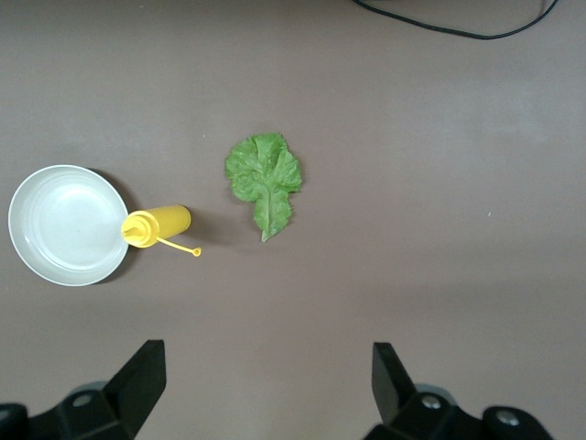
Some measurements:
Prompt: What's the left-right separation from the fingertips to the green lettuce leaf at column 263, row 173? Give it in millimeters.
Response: left 36 mm

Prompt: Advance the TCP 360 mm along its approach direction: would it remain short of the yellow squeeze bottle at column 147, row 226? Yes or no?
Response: no

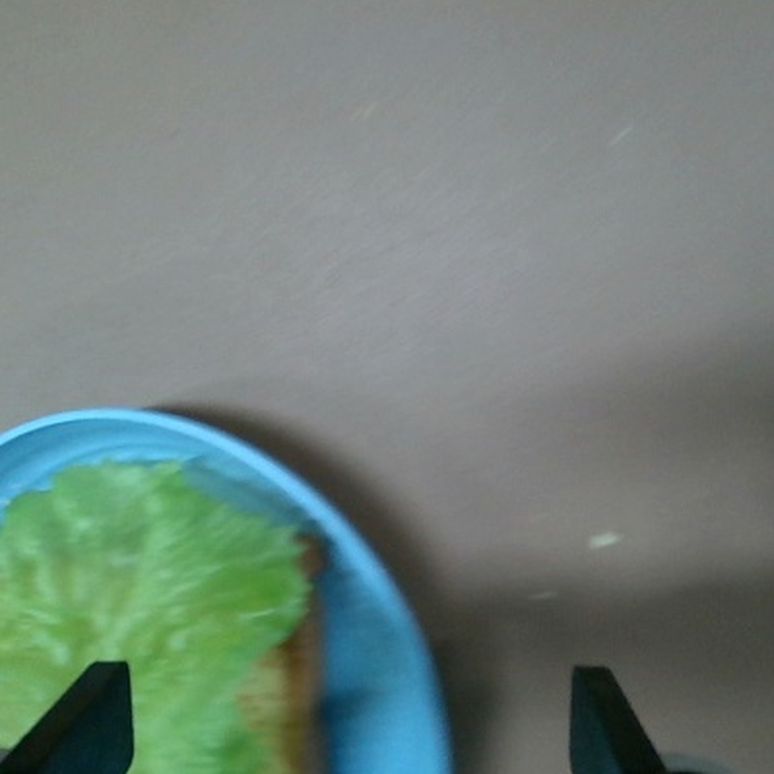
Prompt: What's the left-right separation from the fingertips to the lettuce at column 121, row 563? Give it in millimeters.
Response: left 72 mm

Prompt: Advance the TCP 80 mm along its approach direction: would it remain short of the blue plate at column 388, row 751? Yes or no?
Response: no

